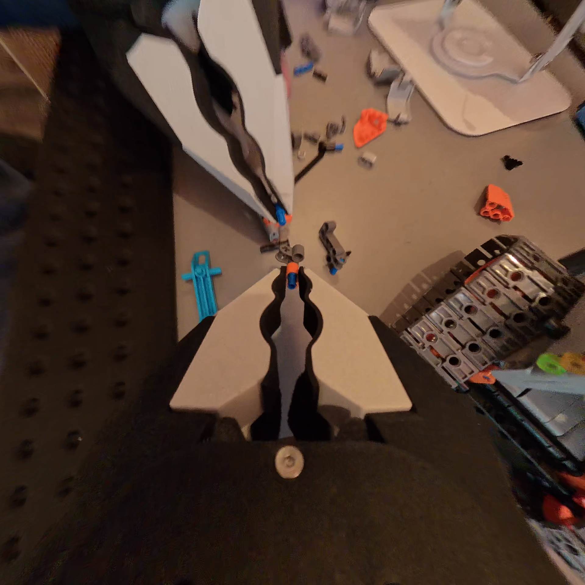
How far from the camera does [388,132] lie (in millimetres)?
254

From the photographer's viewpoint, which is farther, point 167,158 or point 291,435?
point 167,158

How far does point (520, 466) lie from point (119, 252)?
28.6 cm

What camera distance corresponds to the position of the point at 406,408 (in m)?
0.064

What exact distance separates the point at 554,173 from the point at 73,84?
46.6cm

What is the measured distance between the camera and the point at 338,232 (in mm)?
212

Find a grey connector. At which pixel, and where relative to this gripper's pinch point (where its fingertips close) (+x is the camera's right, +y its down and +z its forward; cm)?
(297, 252), offset (0.3, -0.8, -1.0)

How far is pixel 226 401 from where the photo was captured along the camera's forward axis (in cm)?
6.4

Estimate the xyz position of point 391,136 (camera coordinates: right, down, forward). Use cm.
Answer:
(10.2, -16.0, 25.2)

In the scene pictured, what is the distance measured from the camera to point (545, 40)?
12.67 inches

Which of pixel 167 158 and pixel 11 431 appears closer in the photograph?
pixel 11 431

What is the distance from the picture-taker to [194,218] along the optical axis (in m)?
0.208

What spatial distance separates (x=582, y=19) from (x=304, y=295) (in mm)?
375

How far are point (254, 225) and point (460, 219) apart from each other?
186 mm

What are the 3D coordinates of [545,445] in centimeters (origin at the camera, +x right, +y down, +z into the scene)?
(13.1, 7.9, 12.7)

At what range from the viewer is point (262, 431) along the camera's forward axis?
159 millimetres

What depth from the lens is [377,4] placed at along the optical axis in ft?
1.069

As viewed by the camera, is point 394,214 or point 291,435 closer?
point 291,435

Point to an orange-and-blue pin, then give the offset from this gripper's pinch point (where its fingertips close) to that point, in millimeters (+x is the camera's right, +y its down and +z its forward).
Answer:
(291,274), offset (-1, 5, -15)
